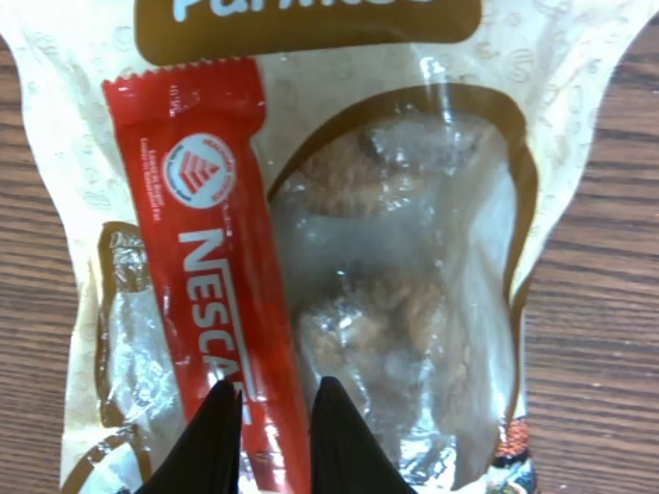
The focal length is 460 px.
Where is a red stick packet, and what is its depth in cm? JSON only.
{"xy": [188, 109], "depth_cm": 9.2}
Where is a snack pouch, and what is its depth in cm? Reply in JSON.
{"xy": [309, 146], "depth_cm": 9.8}
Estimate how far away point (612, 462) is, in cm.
13.7
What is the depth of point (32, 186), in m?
0.138
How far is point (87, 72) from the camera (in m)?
0.103
